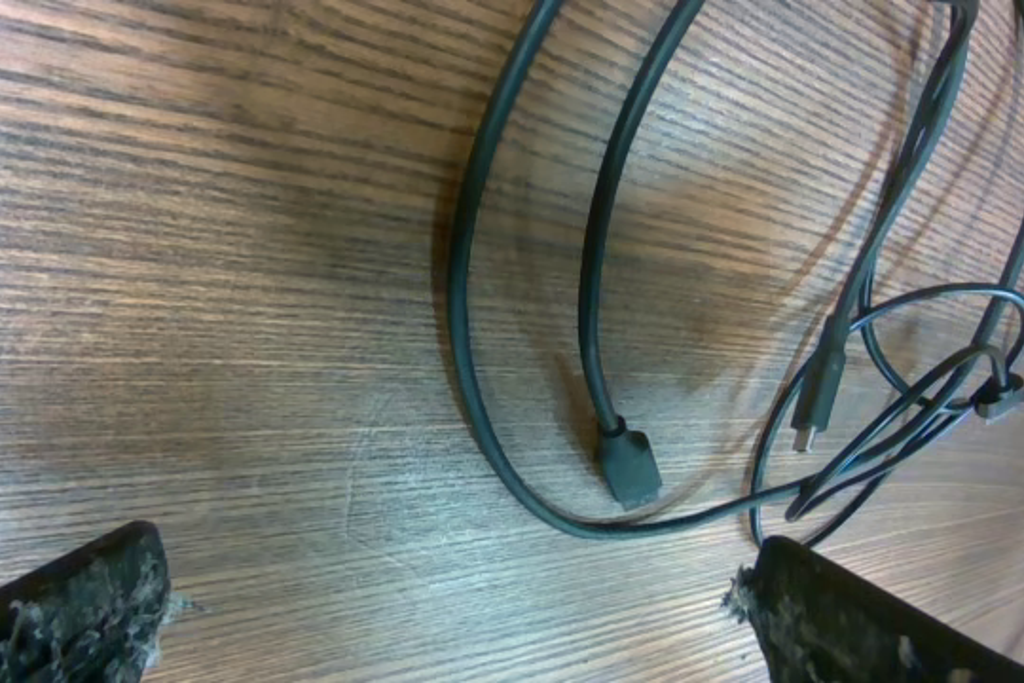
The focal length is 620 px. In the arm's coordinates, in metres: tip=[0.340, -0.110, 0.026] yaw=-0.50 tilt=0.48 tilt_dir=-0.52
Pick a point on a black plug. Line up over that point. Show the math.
Black plug: pixel (628, 463)
Going straight down, the gripper lands at: (371, 424)
Gap right in the image ≈ 0.064 m
Gap up in the image ≈ -0.025 m
Image right, in the arm's axes = (cos(yaw), sin(yaw)) = (cos(-0.50), sin(-0.50)) = (0.878, -0.479)
Image up, in the arm's axes = (-sin(yaw), cos(yaw)) = (0.479, 0.878)
Move = gap right × image right + gap up × image up = 0.064 × (0.878, -0.479) + (-0.025) × (0.479, 0.878) = (0.044, -0.053) m
Goal = tip + move = (0.340, -0.110) + (0.044, -0.053) = (0.384, -0.163) m
Distance to move = √(0.044² + (-0.053)²) = 0.069 m
Lined up before the move (within 0.02 m)? 0.069 ≥ 0.02, so no
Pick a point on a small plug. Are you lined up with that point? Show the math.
Small plug: pixel (827, 363)
Going straight down, the gripper lands at: (371, 424)
Gap right in the image ≈ 0.131 m
Gap up in the image ≈ -0.010 m (as if seen from straight overhead; perspective puts the point's pixel above the landing spot)
Image right, in the arm's axes = (cos(yaw), sin(yaw)) = (cos(-0.50), sin(-0.50)) = (0.878, -0.479)
Image up, in the arm's axes = (-sin(yaw), cos(yaw)) = (0.479, 0.878)
Move = gap right × image right + gap up × image up = 0.131 × (0.878, -0.479) + (-0.010) × (0.479, 0.878) = (0.110, -0.072) m
Goal = tip + move = (0.340, -0.110) + (0.110, -0.072) = (0.450, -0.182) m
Distance to move = √(0.110² + (-0.072)²) = 0.131 m
Lined up (within 0.02 m)? 0.131 ≥ 0.02, so no
